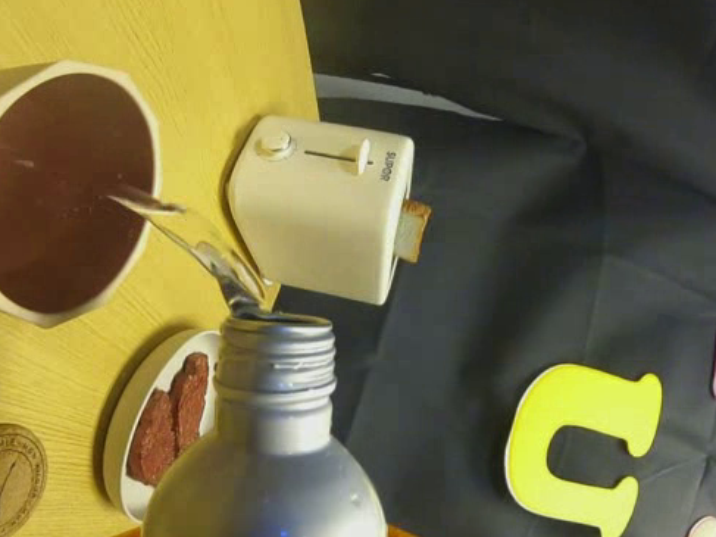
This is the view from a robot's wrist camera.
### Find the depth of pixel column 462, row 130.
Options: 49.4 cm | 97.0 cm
97.0 cm

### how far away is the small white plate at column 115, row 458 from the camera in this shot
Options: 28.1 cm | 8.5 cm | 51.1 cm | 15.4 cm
28.1 cm

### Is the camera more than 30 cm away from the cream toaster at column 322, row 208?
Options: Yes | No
Yes

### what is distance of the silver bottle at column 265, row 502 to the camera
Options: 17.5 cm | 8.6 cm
8.6 cm

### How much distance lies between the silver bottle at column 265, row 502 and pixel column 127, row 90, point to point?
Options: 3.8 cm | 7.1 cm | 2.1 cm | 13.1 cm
13.1 cm

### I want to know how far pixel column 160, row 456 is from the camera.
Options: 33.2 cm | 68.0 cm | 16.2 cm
33.2 cm

